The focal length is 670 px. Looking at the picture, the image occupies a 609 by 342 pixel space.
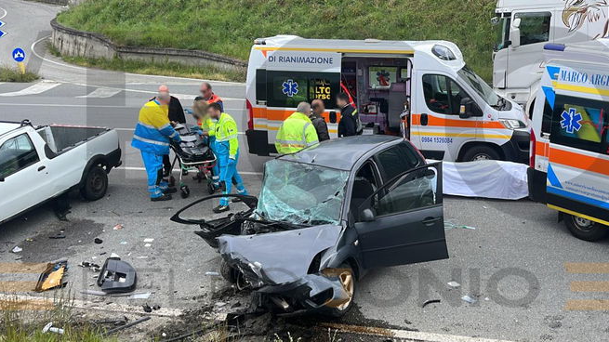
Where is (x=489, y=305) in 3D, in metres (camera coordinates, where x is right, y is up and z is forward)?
(1.99, -1.45, 7.17)

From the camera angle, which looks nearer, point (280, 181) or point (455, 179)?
point (280, 181)

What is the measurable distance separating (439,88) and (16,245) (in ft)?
23.4

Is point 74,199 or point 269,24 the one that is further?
point 269,24

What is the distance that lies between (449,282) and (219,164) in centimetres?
421

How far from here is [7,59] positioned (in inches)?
1387

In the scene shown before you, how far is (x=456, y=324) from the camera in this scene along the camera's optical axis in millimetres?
6810

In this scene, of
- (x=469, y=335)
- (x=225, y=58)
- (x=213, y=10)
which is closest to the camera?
(x=469, y=335)

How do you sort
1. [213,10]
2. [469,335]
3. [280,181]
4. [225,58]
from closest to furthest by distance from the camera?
[469,335] < [280,181] < [225,58] < [213,10]

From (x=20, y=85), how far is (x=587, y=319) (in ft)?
82.7

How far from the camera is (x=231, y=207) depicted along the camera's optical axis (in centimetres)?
1062

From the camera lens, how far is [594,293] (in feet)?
24.1

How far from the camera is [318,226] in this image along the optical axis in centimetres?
712

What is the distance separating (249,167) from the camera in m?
13.1

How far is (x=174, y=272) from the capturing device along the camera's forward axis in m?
8.31

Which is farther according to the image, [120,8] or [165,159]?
[120,8]

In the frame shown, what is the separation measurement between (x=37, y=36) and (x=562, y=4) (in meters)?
35.4

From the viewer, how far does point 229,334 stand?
6559 millimetres

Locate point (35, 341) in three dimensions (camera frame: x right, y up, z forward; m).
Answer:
(-2.48, -1.58, 6.19)

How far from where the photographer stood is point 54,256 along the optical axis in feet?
29.6

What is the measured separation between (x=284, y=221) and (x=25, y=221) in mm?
5087

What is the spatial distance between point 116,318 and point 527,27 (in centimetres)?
1384

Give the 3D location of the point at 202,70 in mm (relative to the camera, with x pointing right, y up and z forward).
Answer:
(-4253, 4195, 28011)
